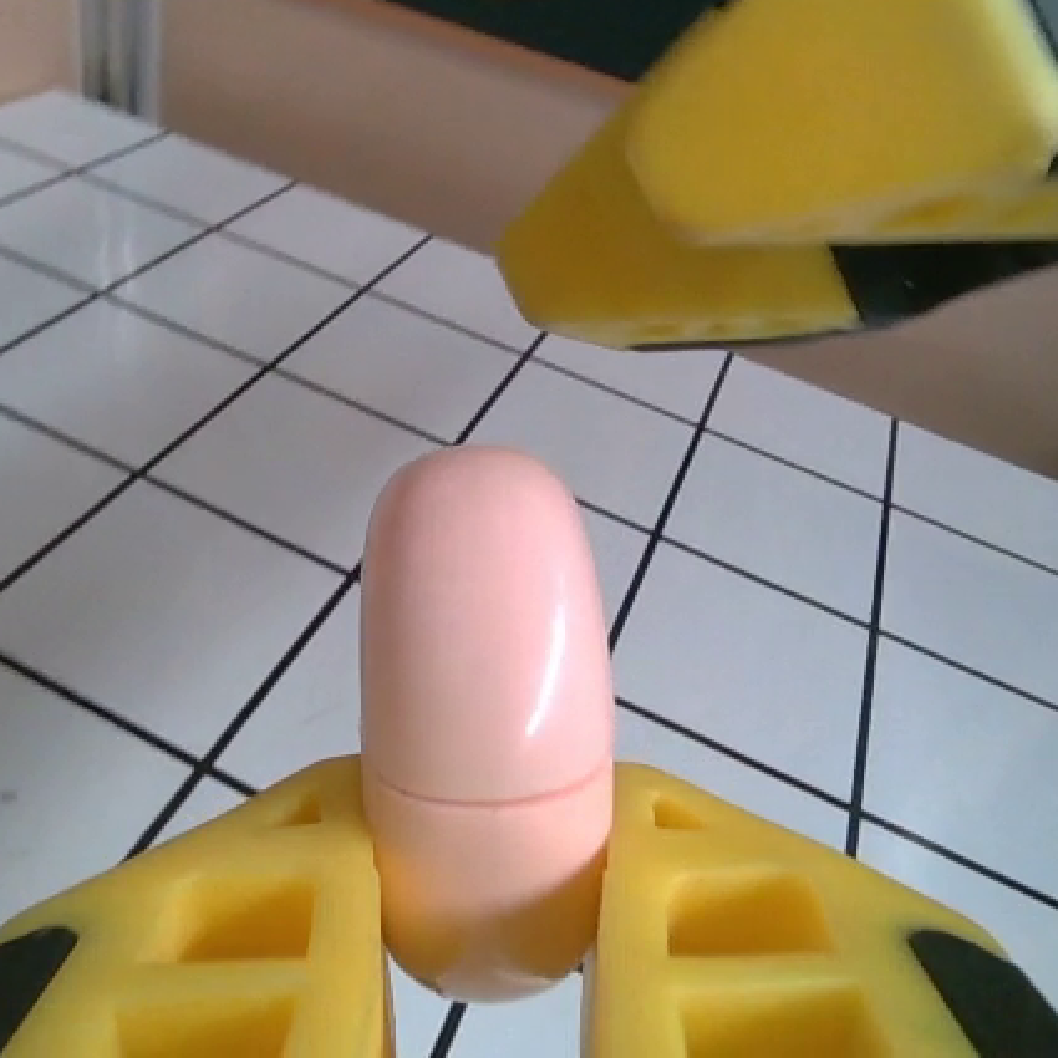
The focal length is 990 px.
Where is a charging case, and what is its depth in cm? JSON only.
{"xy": [484, 710], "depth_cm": 7.0}
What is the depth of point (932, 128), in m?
0.091
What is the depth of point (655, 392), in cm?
53.4
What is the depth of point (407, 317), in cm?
54.2
